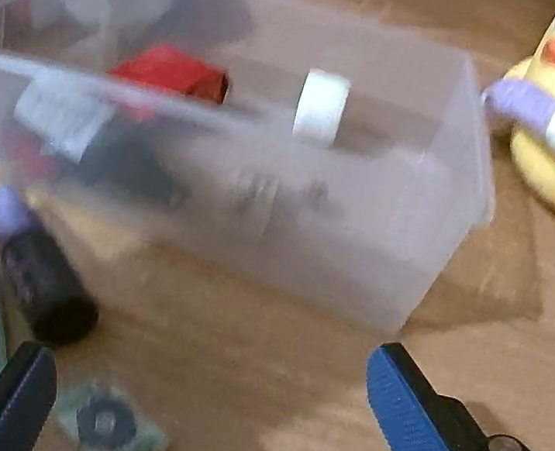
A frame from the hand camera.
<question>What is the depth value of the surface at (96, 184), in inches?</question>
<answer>7.9 inches</answer>
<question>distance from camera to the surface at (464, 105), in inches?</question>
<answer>9.0 inches</answer>
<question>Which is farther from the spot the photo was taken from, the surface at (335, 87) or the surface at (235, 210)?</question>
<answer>the surface at (335, 87)</answer>
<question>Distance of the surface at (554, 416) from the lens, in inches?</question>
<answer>7.0 inches</answer>
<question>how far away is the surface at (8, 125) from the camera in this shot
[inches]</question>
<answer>7.6 inches</answer>
